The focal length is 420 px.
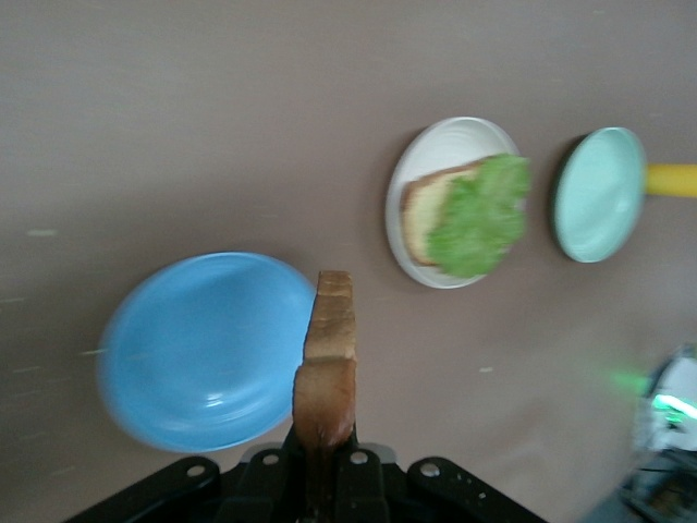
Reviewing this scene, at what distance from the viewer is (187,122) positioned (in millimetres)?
357

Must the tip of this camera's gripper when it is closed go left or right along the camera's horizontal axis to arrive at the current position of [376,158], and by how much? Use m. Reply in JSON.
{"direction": "right", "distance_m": 0.036}

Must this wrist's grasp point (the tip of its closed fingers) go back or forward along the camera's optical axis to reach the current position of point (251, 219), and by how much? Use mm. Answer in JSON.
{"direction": "forward", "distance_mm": 239}

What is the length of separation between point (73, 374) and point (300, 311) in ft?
0.68

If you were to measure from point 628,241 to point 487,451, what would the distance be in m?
0.44

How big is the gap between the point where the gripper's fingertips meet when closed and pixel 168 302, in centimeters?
26.5

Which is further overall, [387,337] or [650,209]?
[650,209]

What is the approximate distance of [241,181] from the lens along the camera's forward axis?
39.0cm

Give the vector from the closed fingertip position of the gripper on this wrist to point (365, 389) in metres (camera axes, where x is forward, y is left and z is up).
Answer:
(0.358, -0.027, -0.090)

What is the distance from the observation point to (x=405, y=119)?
1.508 ft

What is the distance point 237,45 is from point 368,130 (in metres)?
0.15

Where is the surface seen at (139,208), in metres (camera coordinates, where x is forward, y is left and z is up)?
(0.354, 0.179, 0.049)

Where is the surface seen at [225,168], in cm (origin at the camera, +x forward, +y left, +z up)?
(38.1, 11.4, 8.9)

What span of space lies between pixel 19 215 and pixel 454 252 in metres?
0.41

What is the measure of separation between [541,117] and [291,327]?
1.406 feet

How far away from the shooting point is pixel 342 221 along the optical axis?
0.45m

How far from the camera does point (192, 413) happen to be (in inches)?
16.20

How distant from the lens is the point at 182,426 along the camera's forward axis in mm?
405

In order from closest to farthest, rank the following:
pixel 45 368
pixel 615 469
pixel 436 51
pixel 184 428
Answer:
1. pixel 45 368
2. pixel 184 428
3. pixel 436 51
4. pixel 615 469

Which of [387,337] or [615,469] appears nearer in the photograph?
[387,337]

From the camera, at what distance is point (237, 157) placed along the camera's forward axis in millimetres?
383

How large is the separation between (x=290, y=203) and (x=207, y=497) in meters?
0.34

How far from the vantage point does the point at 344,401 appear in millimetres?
130

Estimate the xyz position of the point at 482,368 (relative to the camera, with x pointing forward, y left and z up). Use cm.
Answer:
(62.2, -19.3, -15.1)

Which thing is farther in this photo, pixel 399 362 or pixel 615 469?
pixel 615 469

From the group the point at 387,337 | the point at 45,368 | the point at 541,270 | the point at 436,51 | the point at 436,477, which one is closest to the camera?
the point at 436,477

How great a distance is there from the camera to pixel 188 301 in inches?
15.20
